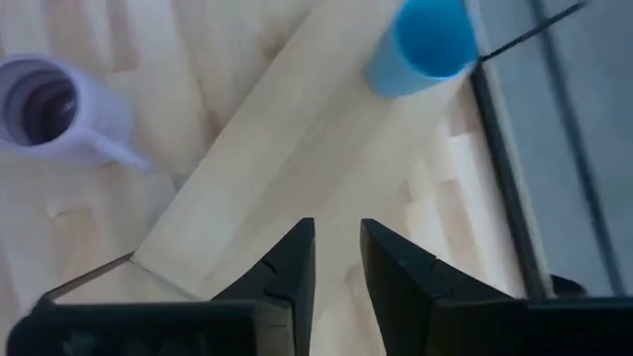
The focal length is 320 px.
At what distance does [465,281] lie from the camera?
0.067 m

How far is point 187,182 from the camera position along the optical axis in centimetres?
32.8

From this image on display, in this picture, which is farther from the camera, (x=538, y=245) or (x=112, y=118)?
(x=538, y=245)

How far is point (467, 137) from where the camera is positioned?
437mm

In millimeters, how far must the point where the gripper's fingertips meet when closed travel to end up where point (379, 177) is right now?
264

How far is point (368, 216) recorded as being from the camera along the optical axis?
1.184 feet

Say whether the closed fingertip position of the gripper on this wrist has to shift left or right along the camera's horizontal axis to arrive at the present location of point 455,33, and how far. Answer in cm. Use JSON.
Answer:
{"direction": "right", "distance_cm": 11.8}

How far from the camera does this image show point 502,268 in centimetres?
43.6

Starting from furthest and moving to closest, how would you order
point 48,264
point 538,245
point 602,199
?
point 602,199 → point 538,245 → point 48,264

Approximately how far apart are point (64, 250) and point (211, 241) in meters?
0.164

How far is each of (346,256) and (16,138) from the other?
0.322 meters

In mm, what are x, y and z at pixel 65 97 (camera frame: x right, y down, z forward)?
(-256, -82, 327)

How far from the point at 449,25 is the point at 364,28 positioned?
107mm

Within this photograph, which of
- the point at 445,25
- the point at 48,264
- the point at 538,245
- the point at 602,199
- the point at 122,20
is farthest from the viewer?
the point at 602,199

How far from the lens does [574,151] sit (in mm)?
1489

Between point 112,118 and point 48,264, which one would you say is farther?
point 48,264

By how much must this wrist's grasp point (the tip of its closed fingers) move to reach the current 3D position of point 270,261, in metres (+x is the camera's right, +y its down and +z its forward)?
(-0.021, 0.001, -0.036)

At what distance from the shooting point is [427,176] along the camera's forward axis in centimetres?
42.4

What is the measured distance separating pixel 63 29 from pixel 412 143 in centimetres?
41.4

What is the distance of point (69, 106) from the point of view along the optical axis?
339mm

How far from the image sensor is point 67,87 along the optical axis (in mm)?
313

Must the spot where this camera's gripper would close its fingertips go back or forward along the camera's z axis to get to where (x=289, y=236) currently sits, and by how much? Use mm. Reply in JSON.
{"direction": "back", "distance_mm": 21}

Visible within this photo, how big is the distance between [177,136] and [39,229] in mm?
173

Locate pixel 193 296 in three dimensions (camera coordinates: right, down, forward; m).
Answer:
(-0.123, 0.120, 0.324)

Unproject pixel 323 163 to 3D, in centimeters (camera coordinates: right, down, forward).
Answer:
(0.9, -1.5, 35.5)

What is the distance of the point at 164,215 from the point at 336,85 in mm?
229

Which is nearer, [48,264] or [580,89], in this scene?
[48,264]
